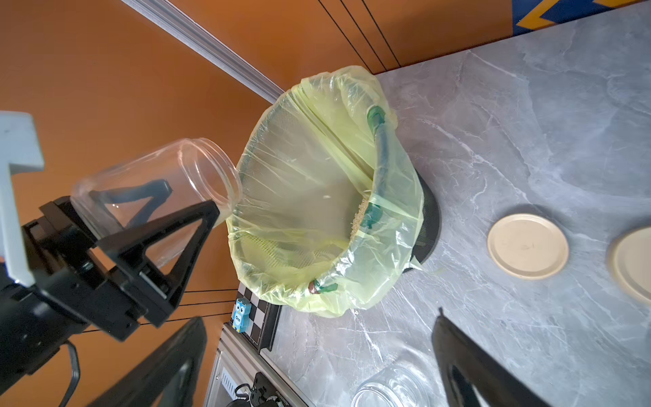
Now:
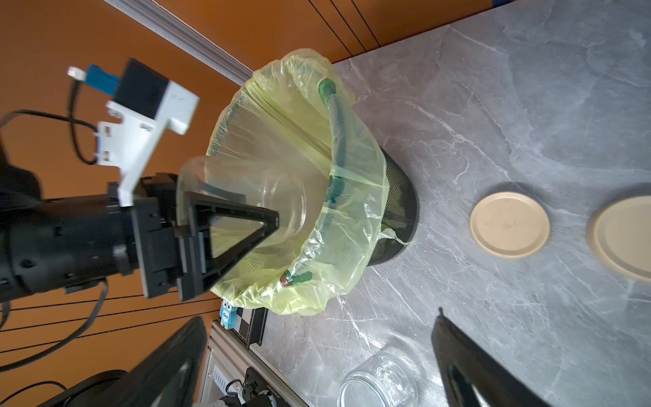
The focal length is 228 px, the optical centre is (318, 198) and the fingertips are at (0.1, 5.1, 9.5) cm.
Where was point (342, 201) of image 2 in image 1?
[377, 228]
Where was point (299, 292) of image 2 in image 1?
[323, 298]
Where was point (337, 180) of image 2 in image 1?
[376, 209]
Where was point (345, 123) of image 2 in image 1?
[389, 152]
